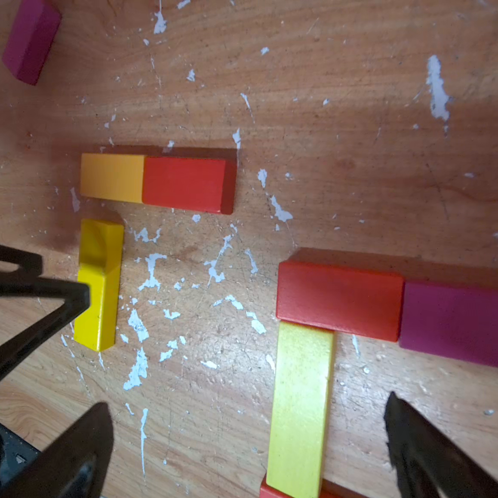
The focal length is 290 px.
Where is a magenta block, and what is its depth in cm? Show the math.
Location: (30, 40)
Edge pixels: (10, 32), (50, 47)
Size in the image = sqrt((50 - 10)**2 + (47 - 32)**2) = 43 px
True size ~ 3.4 cm
Depth = focal length * true size / size in the image = 290 * 3.4 / 43 = 22.9 cm
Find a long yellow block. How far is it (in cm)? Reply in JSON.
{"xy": [300, 411], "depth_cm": 15.3}
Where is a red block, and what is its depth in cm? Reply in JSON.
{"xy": [339, 299], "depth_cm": 14.1}
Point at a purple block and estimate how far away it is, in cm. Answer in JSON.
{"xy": [493, 330], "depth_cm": 11.6}
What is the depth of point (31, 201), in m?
0.267
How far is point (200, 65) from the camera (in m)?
0.184
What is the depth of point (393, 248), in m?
0.143
